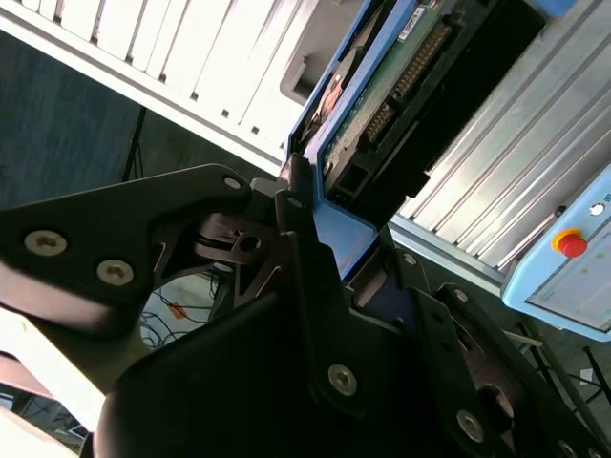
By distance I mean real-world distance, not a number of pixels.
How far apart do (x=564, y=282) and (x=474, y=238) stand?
13.7 cm

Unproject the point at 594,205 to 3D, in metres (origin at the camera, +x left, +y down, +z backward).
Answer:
(-0.348, -0.025, -0.449)

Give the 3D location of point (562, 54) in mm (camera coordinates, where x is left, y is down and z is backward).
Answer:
(-278, -185, -402)

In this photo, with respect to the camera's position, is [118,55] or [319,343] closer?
[319,343]

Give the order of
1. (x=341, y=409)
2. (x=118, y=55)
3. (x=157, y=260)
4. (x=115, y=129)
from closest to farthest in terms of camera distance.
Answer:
(x=341, y=409), (x=157, y=260), (x=118, y=55), (x=115, y=129)

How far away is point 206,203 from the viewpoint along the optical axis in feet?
0.32

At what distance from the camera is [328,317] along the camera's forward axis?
78 millimetres

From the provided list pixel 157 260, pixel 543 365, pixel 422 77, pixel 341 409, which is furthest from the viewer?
pixel 543 365

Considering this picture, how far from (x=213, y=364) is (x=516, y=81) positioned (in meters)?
0.47

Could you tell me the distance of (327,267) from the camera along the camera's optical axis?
0.09 m

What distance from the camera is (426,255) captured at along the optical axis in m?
0.54

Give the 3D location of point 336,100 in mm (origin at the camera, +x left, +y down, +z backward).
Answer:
(-15, -59, -176)

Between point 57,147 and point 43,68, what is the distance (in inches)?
10.57

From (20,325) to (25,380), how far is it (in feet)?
0.07

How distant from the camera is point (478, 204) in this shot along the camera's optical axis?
19.62 inches

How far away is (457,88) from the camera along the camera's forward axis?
0.11 m

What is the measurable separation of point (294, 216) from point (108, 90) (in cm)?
136.7

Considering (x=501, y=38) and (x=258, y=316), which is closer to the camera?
(x=258, y=316)

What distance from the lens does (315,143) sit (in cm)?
17.0

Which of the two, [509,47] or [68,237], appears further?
[509,47]

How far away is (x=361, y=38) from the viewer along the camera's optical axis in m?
0.19

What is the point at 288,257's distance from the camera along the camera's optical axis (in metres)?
0.09

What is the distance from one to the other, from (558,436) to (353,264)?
0.08 metres
